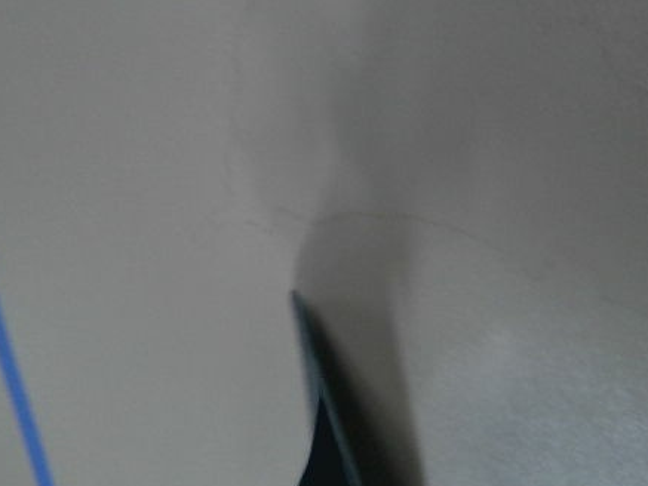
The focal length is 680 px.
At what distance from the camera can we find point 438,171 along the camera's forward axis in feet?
0.699

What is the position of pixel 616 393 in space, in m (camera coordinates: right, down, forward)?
(0.090, 0.047, 0.214)

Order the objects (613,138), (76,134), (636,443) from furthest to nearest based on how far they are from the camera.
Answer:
(76,134) → (636,443) → (613,138)

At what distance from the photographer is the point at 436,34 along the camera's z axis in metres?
0.202

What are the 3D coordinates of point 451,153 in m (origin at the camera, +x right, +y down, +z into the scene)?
(0.038, -0.027, 0.210)

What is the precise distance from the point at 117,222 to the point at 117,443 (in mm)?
103

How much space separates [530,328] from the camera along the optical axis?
21.8 cm

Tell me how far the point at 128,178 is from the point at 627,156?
0.166 metres

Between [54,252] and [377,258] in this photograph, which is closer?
[377,258]

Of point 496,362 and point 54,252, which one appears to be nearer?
point 496,362

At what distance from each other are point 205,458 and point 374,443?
7.6 centimetres

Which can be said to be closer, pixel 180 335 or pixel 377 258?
pixel 377 258

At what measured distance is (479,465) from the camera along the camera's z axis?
23.6cm

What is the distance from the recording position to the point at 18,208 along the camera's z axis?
273mm

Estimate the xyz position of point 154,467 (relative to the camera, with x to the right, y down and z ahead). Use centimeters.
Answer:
(-7.4, 9.8, 29.0)

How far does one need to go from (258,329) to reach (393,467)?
7.1 centimetres

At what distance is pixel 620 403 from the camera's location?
21.4 centimetres

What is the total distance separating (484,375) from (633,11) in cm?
11.5

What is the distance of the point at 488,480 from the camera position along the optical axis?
237 mm

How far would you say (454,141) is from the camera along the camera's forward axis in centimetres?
20.9

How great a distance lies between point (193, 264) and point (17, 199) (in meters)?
0.082

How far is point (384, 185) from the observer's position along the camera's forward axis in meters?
0.220

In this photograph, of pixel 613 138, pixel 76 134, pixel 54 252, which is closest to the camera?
pixel 613 138
